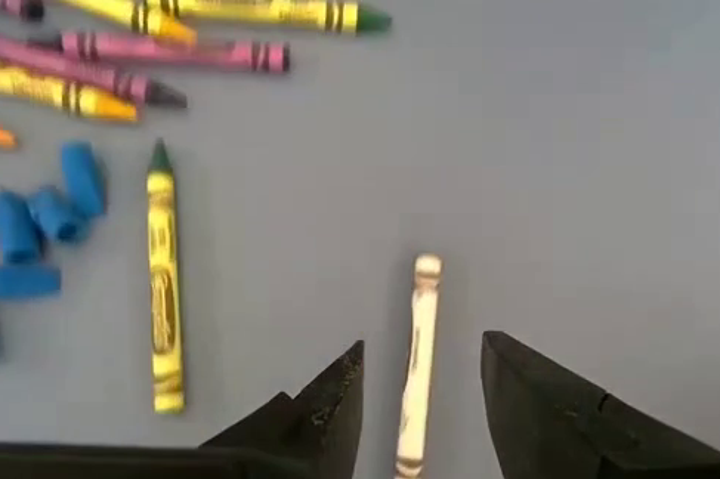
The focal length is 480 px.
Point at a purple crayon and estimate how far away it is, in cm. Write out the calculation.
Pixel: (253, 56)
Opposite edges: (30, 43), (288, 58)
Apparent span = √((288 - 30)² + (58 - 43)²) = 258 px
Actual span ≈ 9.1 cm
Distance from the camera = focal length · actual span / apparent span = 480 · 9.1 / 258 = 16.9 cm
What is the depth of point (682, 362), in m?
0.172
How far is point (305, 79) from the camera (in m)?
0.179
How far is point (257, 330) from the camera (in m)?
0.160
